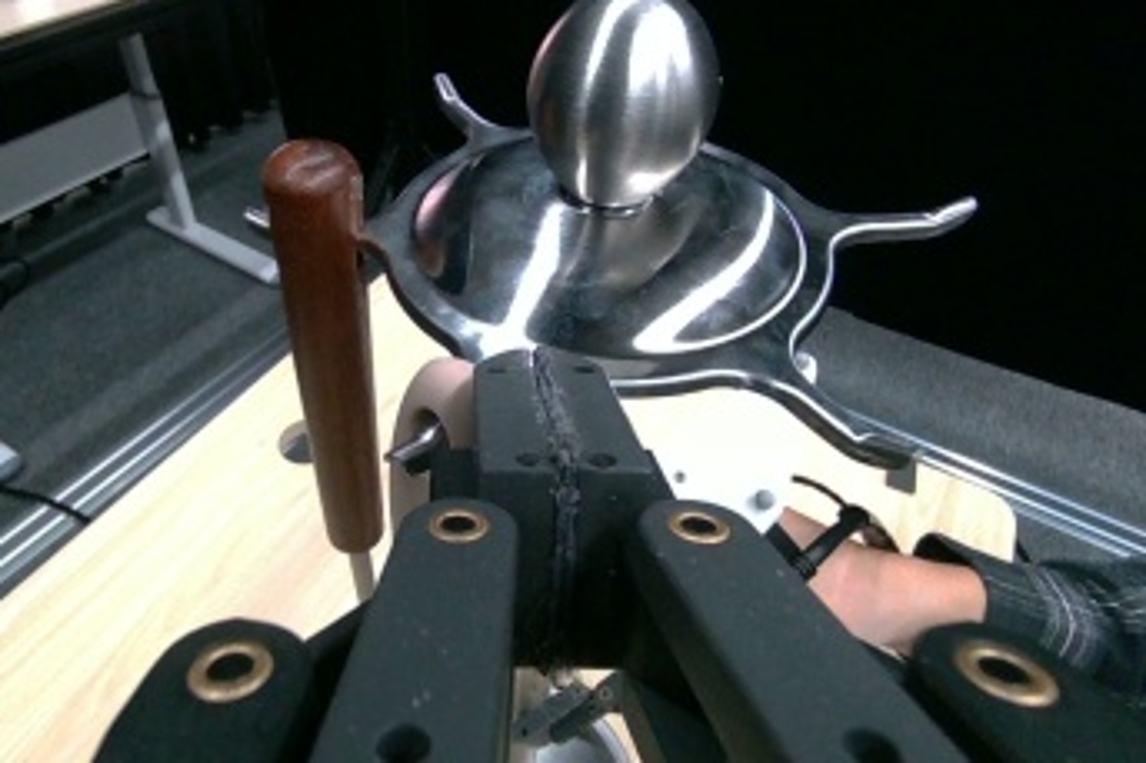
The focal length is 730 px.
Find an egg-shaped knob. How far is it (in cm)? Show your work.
Pixel: (621, 91)
Opposite edges: (554, 24), (691, 161)
Span in the image = √((691 − 554)² + (161 − 24)²) = 194 px
Real span ≈ 3.3 cm
Distance = focal length × real span ÷ span in the image = 730 × 3.3 ÷ 194 = 12.4 cm
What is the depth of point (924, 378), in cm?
158.7
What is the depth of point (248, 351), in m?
1.653
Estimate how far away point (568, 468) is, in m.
0.079
